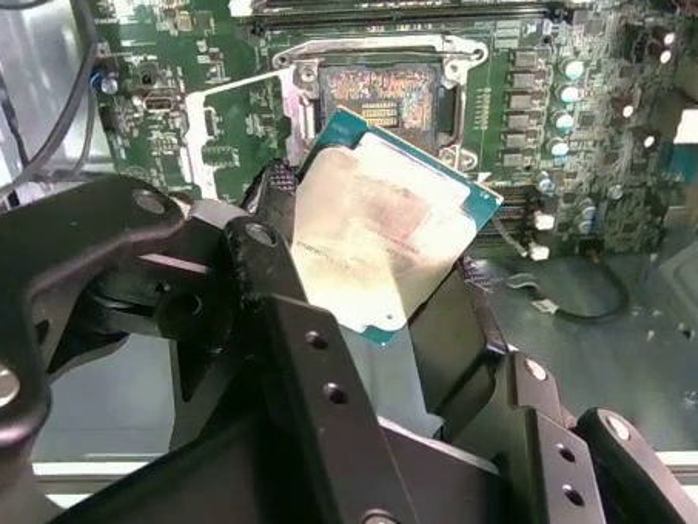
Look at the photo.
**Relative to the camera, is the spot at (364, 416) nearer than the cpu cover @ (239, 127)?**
yes

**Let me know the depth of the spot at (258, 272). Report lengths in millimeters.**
100mm

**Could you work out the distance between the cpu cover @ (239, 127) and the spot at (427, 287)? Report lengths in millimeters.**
194mm

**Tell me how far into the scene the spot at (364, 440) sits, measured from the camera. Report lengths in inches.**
2.9in

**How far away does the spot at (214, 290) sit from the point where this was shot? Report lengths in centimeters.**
10.5cm

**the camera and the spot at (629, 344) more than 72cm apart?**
no

